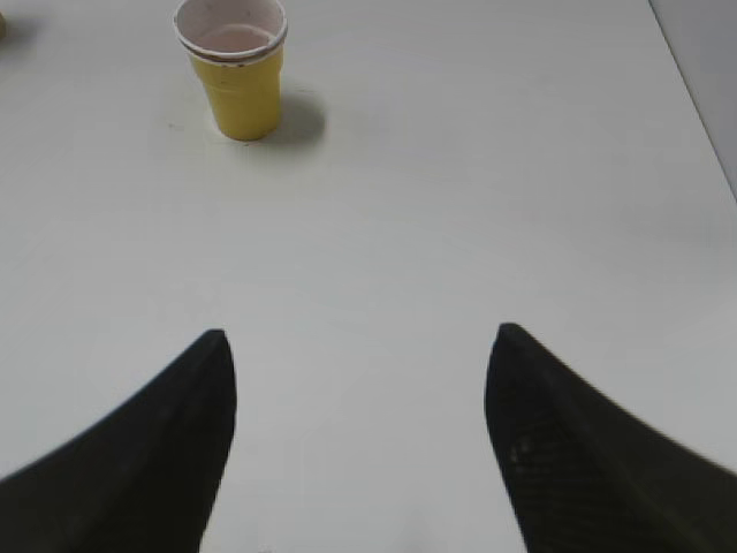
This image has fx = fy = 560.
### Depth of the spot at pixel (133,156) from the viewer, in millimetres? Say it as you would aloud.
four hundred millimetres

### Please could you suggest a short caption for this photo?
Gripper above a pale surface with a yellow cup

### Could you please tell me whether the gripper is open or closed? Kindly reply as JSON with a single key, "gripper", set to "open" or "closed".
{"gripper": "open"}

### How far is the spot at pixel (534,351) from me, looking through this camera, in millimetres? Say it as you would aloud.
one hundred six millimetres

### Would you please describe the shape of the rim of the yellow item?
Round, like a circle

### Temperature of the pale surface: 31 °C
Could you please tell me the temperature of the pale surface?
31 °C

